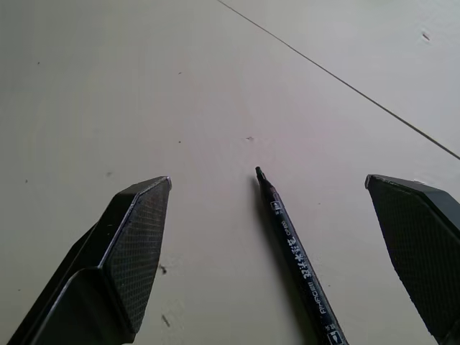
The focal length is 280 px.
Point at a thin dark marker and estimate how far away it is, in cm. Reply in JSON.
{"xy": [427, 136], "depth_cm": 18.7}
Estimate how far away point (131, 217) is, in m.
0.07
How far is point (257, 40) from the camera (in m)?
0.27
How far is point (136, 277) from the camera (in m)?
0.07
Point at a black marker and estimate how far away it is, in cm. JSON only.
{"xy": [320, 312], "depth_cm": 12.1}
